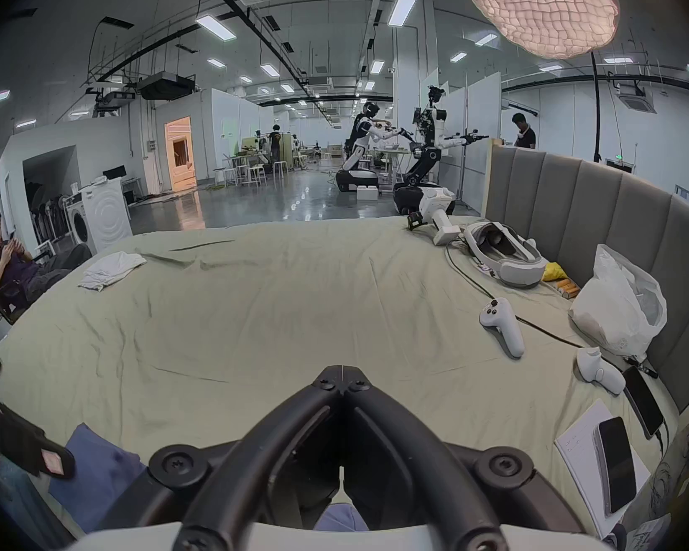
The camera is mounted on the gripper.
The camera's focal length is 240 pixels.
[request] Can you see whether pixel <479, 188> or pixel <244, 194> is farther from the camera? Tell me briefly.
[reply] It would be pixel <244, 194>.
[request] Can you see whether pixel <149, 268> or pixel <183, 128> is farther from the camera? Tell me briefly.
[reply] It would be pixel <183, 128>.
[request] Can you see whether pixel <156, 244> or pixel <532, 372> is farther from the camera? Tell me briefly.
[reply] It would be pixel <156, 244>.
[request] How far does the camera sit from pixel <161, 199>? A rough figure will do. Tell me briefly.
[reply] Around 4.6 m.
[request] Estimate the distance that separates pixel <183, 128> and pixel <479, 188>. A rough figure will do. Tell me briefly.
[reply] I get 7.7 m.
